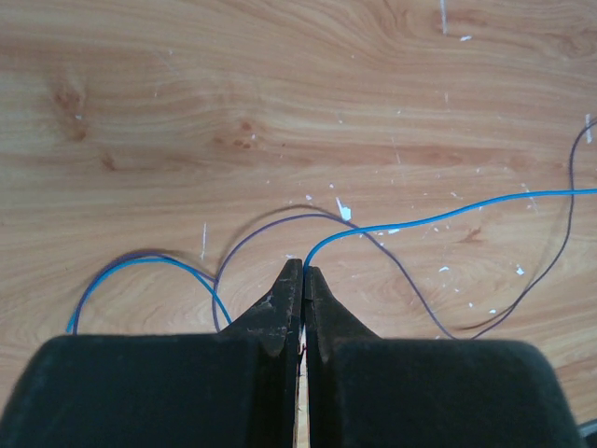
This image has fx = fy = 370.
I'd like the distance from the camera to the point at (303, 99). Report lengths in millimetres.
about 229 millimetres
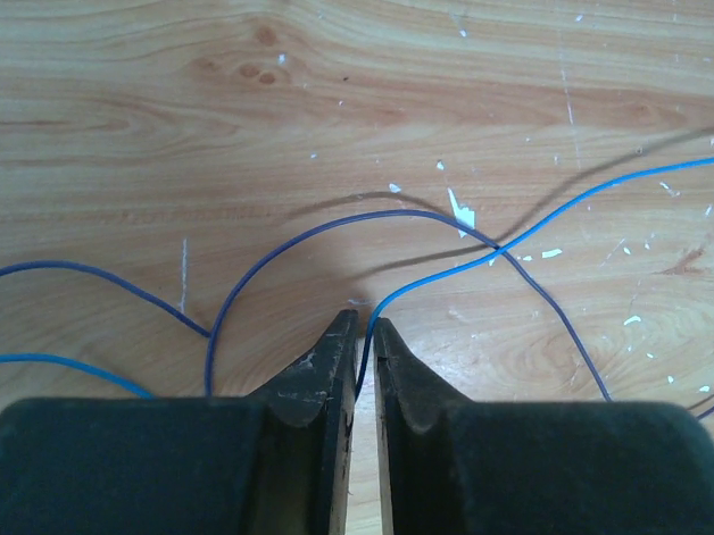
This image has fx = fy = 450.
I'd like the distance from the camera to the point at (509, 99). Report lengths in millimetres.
about 151 millimetres
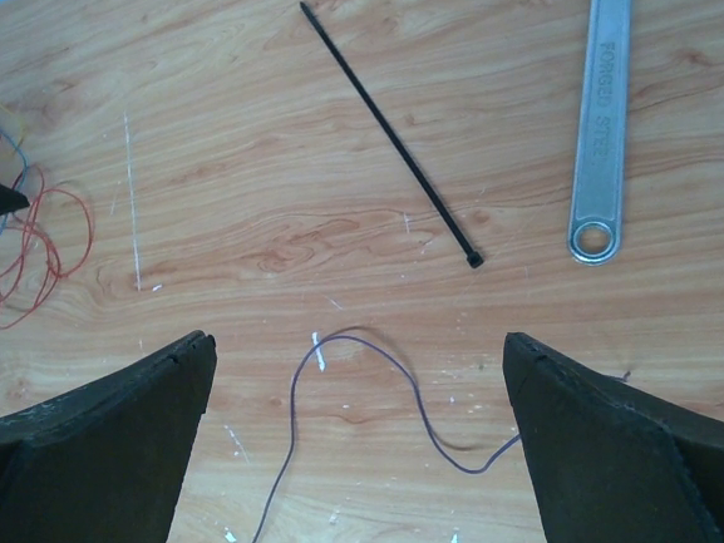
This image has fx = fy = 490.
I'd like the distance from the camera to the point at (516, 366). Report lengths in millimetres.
about 133 millimetres
